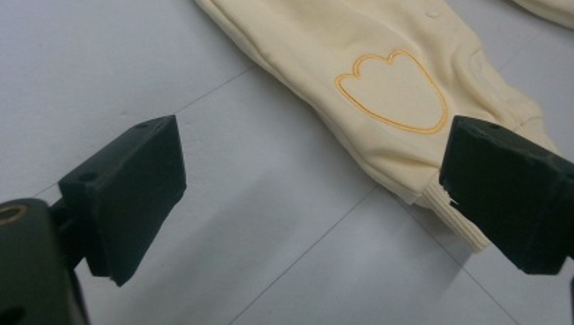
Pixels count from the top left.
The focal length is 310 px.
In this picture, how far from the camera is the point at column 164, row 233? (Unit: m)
Maybe 0.127 m.

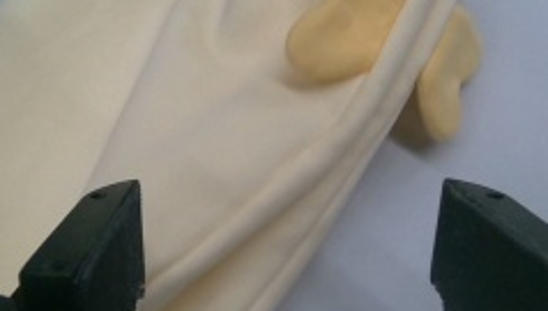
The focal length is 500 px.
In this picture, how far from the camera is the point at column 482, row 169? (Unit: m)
Maybe 0.166 m.

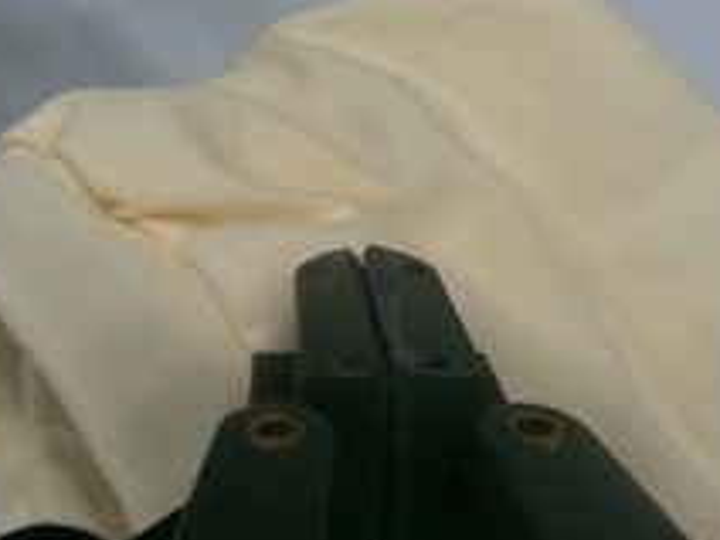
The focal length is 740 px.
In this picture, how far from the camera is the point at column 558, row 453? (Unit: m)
Maybe 0.070 m.

